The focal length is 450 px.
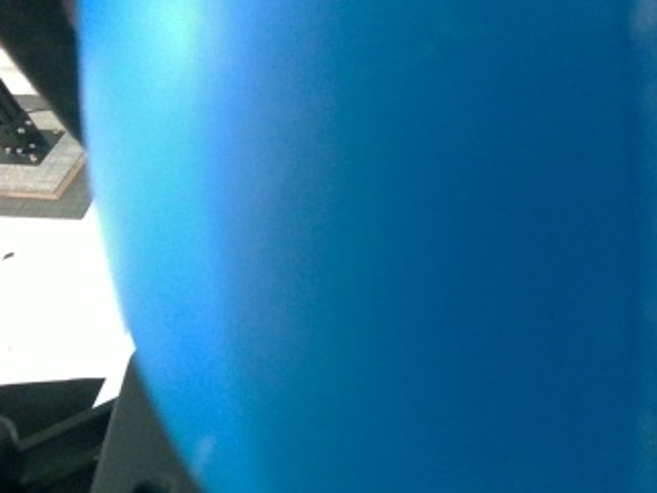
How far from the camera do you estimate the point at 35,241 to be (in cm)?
133.0

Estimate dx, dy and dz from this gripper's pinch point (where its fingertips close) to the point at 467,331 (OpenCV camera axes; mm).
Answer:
(-4, 0, -70)

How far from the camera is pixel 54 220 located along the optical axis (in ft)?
4.526

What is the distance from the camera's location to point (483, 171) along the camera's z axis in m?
0.039

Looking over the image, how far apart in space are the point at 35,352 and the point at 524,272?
1305 mm

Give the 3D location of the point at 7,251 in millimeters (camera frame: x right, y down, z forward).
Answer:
(-899, 15, 1309)

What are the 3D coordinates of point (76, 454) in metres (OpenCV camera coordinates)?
(-0.038, 0.031, 0.069)

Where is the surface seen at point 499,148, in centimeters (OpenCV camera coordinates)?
(1.5, -0.9, 3.8)

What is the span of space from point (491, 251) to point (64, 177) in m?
1.688

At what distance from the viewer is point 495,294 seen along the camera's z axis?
40 mm

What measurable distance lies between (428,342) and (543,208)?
0.016m

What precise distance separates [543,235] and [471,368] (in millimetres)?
14

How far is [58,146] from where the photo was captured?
157.4 centimetres

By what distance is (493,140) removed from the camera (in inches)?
1.50

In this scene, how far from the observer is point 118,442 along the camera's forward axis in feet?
0.198

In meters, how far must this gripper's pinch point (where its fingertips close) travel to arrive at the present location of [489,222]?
0.073

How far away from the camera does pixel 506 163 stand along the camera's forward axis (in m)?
0.038

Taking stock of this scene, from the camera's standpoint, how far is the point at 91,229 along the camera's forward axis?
4.437 feet
